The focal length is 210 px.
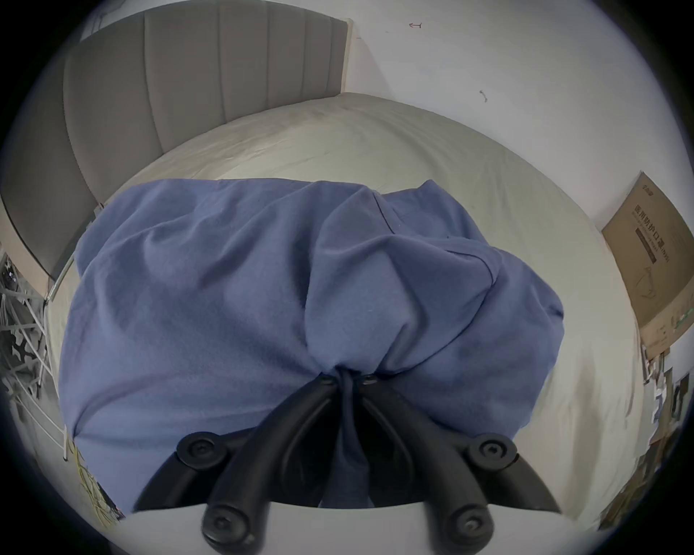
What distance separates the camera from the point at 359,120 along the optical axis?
336 millimetres

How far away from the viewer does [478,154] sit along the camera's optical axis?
34.5cm

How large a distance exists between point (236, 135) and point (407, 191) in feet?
0.997

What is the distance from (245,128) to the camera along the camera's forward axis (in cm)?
28.6

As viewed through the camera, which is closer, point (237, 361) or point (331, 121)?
point (237, 361)

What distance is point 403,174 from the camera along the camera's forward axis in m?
0.215

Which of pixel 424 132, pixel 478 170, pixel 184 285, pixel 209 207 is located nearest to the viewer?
pixel 184 285

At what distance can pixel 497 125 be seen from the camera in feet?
1.748

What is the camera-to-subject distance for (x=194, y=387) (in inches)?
3.08

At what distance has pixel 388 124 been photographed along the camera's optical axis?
348 millimetres

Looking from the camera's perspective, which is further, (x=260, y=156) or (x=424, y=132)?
(x=424, y=132)

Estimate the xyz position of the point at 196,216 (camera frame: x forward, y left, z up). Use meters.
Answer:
(0.139, 0.128, 0.053)

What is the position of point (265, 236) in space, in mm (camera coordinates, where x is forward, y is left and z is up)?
(128, 54, 28)

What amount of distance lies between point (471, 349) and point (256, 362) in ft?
0.402

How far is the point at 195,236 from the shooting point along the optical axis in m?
0.124

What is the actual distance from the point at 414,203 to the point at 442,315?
4.53 inches

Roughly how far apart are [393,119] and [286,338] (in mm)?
512

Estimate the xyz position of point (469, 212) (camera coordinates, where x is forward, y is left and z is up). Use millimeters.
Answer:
(194, -135, 73)

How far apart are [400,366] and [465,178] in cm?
28.0

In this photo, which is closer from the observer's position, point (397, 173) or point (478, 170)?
point (397, 173)

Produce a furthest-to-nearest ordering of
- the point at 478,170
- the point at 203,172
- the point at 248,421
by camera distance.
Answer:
the point at 478,170 > the point at 203,172 > the point at 248,421

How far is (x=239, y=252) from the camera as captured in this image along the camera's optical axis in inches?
4.86

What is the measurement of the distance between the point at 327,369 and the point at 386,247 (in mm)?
71
